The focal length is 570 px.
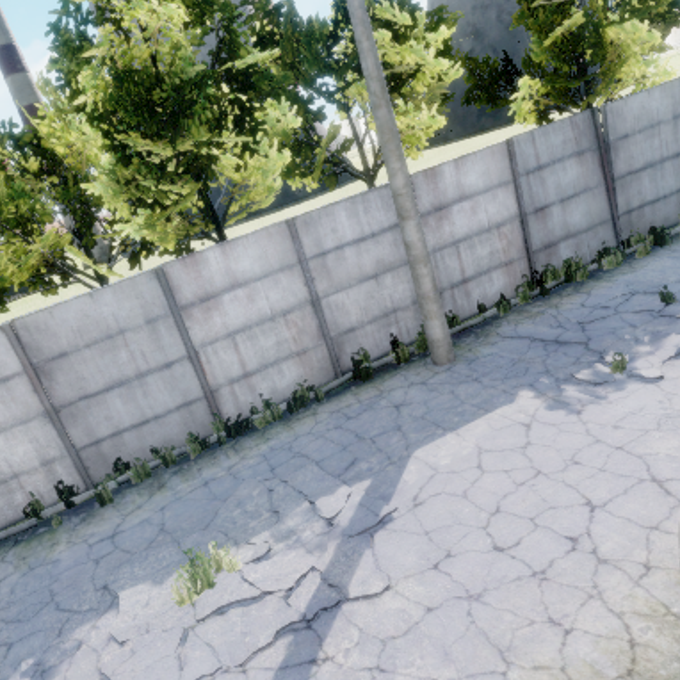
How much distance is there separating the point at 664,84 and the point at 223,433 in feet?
46.8

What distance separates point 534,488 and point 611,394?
2.63 meters

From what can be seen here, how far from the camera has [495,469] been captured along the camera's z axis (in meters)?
8.15

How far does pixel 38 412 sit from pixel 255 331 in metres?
4.53

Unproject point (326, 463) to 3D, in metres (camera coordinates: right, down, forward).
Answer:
(-0.25, 2.12, 9.60)

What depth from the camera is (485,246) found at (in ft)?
46.5

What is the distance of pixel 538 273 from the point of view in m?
14.8

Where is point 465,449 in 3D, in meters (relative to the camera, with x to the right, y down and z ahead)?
(1.91, 1.71, 8.84)

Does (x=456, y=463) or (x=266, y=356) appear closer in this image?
(x=456, y=463)

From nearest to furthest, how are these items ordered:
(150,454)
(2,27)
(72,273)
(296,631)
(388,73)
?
1. (296,631)
2. (150,454)
3. (72,273)
4. (388,73)
5. (2,27)

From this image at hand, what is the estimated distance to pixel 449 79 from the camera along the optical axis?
22.0m

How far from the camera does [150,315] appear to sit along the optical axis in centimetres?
1103

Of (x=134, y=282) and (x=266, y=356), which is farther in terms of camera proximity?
(x=266, y=356)

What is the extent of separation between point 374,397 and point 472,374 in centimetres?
196

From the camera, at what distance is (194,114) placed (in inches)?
432

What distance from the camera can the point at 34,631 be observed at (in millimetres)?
7468

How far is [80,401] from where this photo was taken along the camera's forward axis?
1079 centimetres

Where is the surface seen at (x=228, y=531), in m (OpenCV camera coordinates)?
(-1.72, 2.94, 8.48)

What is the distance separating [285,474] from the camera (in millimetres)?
9637

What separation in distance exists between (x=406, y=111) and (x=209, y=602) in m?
16.3

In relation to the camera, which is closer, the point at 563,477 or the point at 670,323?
the point at 563,477

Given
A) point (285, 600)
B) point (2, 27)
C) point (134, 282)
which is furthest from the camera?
point (2, 27)

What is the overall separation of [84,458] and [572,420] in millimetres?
8991
